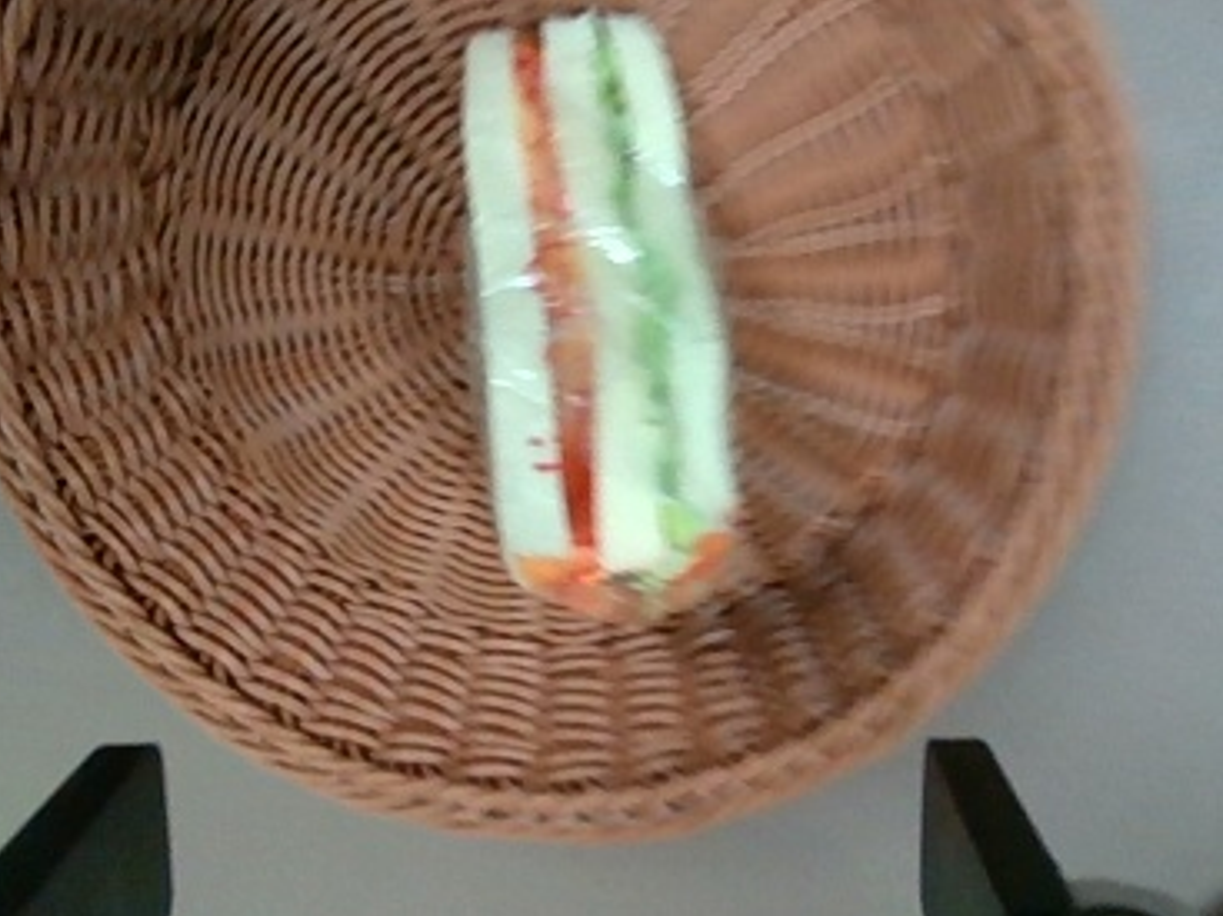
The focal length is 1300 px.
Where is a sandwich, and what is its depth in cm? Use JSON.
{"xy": [598, 321], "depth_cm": 27.3}
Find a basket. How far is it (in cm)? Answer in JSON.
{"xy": [64, 84], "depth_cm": 32.1}
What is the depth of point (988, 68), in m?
0.305
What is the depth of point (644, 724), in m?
0.349
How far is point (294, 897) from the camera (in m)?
0.417
